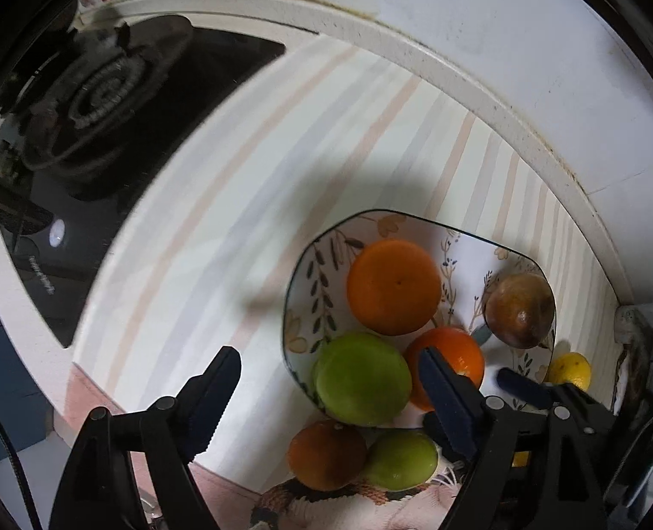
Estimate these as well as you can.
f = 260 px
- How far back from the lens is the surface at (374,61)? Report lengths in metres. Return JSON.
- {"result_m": 0.237}
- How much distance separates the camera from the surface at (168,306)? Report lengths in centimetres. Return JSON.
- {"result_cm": 17.1}
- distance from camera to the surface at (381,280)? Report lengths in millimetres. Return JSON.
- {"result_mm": 143}
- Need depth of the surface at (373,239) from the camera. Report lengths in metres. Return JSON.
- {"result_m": 0.185}
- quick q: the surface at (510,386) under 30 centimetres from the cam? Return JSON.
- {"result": true}
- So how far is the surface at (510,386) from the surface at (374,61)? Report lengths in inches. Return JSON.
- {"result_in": 14.0}
